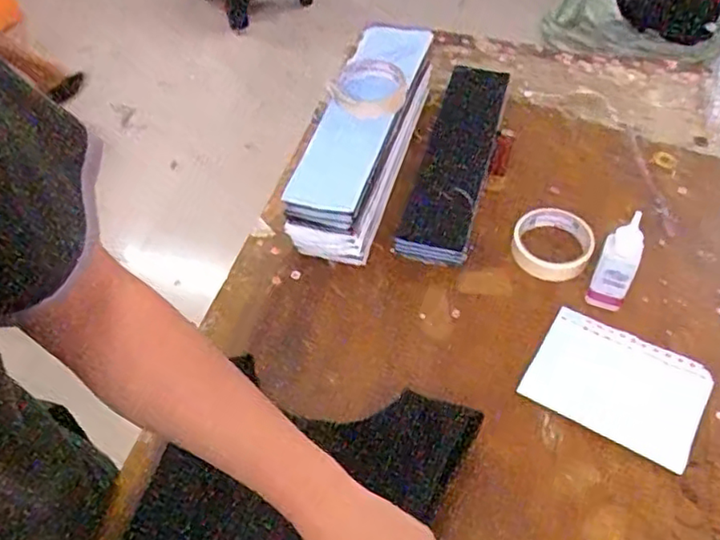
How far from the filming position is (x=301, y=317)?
713 mm

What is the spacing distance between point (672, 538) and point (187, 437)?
422mm

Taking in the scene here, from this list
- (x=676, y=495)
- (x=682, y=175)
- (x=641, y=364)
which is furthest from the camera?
(x=682, y=175)

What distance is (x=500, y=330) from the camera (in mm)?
681

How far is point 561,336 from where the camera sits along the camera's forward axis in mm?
668

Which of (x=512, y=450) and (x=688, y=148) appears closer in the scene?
(x=512, y=450)

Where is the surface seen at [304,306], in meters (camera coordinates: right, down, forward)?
(-0.064, 0.042, 0.722)

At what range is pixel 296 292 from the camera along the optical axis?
0.73m

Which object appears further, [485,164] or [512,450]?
[485,164]

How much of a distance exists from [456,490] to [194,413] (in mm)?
280

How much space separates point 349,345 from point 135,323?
0.30 m

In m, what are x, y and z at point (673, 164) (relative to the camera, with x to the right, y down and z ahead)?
(0.405, -0.136, 0.813)

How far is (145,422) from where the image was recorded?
0.45 m

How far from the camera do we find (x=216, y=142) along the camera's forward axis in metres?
2.20

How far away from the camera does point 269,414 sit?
17.42 inches

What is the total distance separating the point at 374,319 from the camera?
71.3 centimetres

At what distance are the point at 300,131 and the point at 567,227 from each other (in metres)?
1.58

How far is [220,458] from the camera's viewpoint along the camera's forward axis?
0.44 meters

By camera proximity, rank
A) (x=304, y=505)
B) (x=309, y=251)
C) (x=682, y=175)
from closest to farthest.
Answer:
1. (x=304, y=505)
2. (x=309, y=251)
3. (x=682, y=175)

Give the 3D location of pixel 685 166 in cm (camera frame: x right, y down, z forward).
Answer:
(41.5, -13.2, 80.5)

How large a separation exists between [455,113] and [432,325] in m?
0.34

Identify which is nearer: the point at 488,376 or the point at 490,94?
the point at 488,376

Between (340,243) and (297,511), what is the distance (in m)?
0.34
